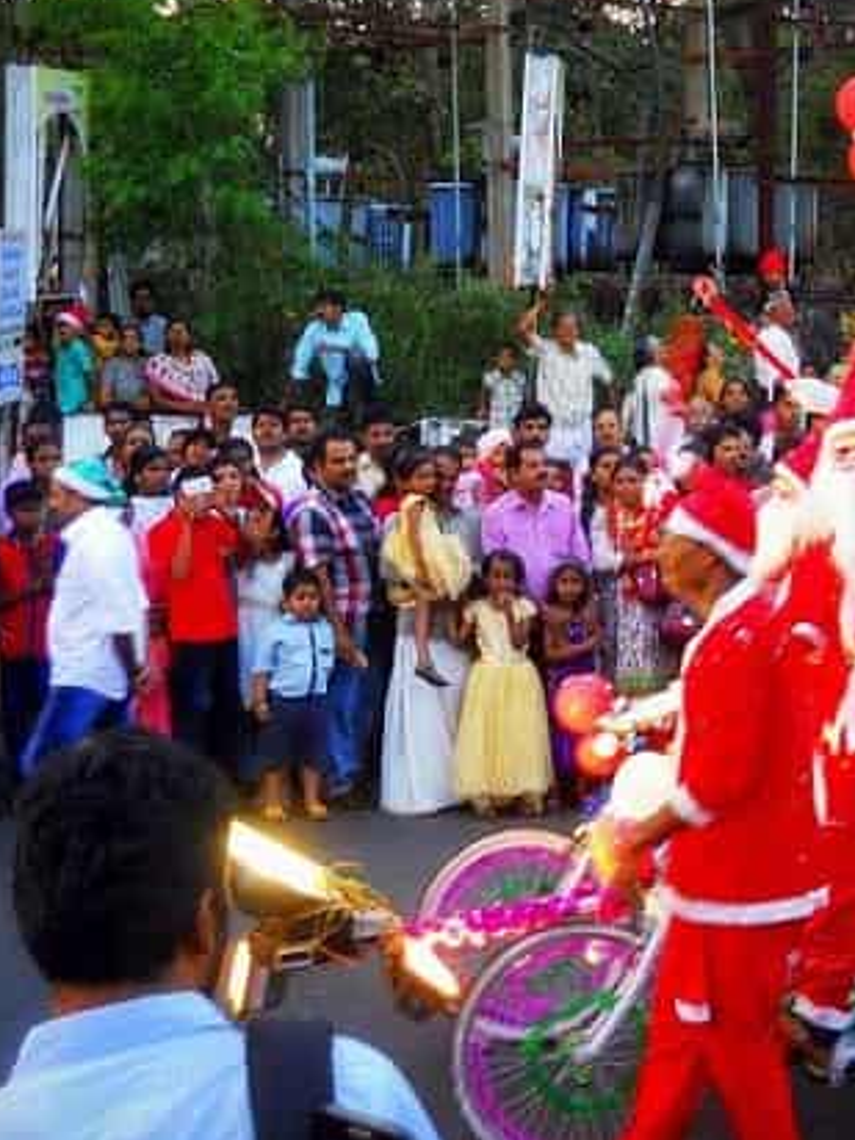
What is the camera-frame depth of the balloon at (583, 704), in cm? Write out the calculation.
Opposite edges: (551, 705), (614, 705)
Actual size parallel to the image plane ≈ 17.9 cm
Size in pixels = 614 - 551 = 63 px
Focal length ≈ 2120 px
Distance = focal length · actual size / size in pixels = 2120 · 17.9 / 63 = 602.3 cm
